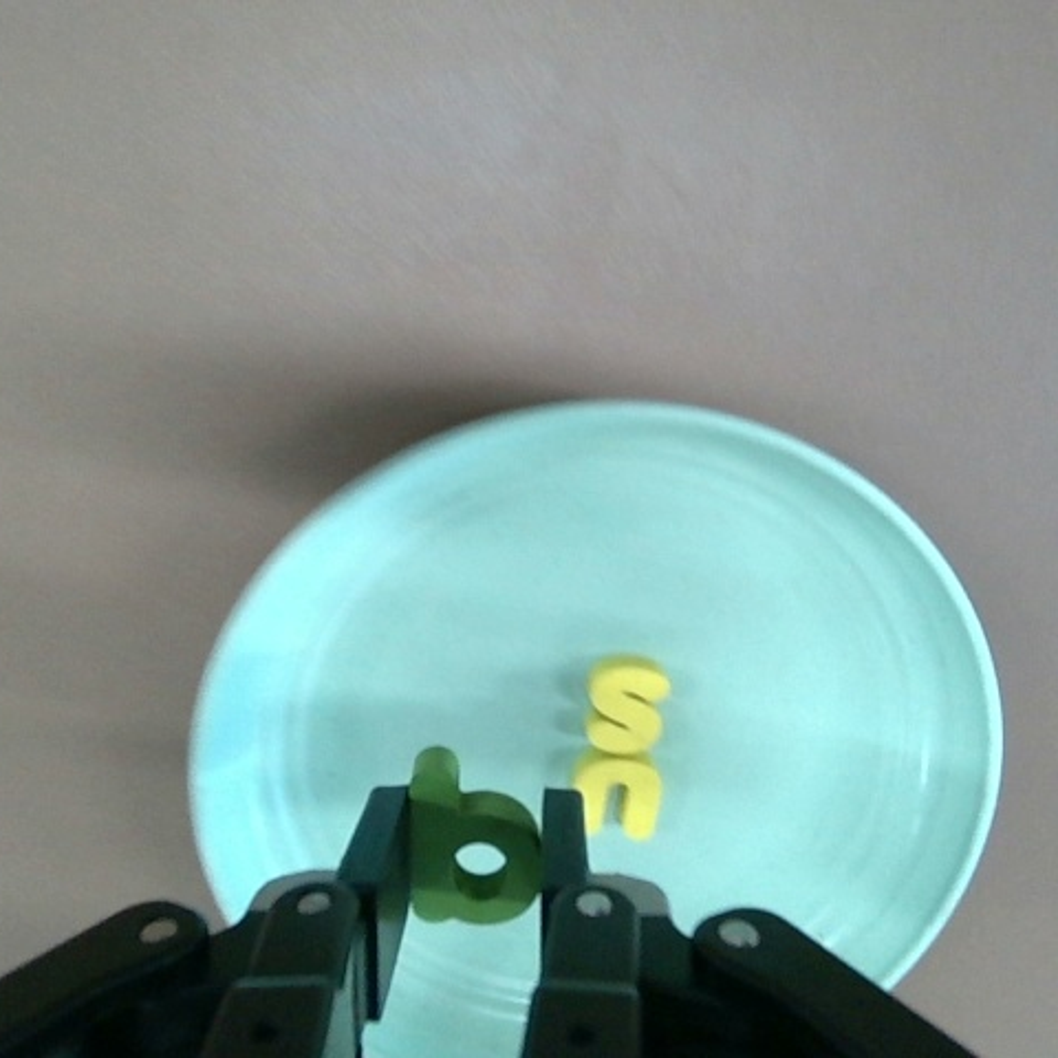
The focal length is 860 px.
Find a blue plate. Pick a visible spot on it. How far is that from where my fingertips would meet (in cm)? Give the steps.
Where the fingertips would meet: at (480, 843), depth ≈ 16.4 cm
Blue plate: at (446, 605), depth ≈ 21.5 cm
Forward = object depth − fingertip depth = 21.5 − 16.4 = 5.1 cm
Right of the fingertips ≈ -1.2 cm
Down from the fingertips ≈ -4.1 cm
Distance = √(forward² + right² + down²) = √(5.1² + (-1.2)² + (-4.1)²) = 6.7 cm
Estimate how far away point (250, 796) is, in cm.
21.1
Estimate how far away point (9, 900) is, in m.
0.24
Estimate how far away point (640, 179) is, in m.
0.19
